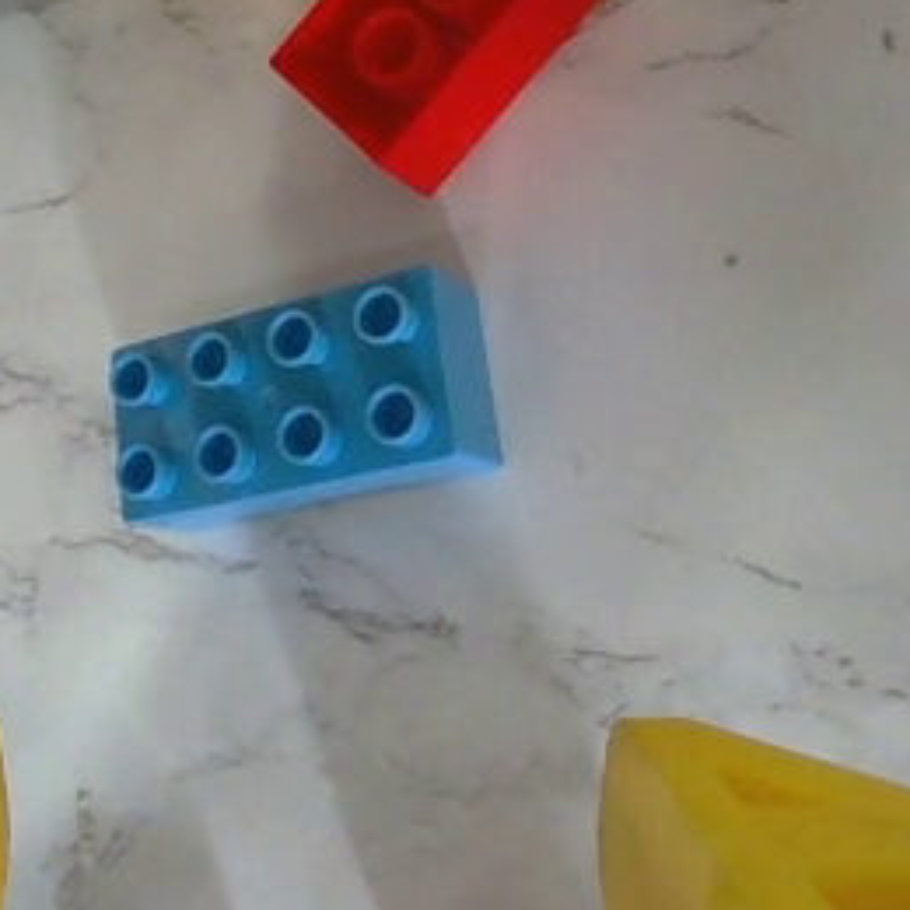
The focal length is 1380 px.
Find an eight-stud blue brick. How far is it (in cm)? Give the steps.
Location: (306, 393)
Endpoints: (116, 435), (487, 361)
Size in pixels = √((487 − 116)² + (435 − 361)²) = 378 px
Physical size ≈ 6.6 cm
Distance = focal length × physical size ÷ size in pixels = 1380 × 6.6 ÷ 378 = 24.1 cm
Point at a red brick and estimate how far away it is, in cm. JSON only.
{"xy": [439, 15], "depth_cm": 22.8}
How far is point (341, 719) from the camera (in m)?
0.23
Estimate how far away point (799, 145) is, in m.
0.21
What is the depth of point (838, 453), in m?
0.20
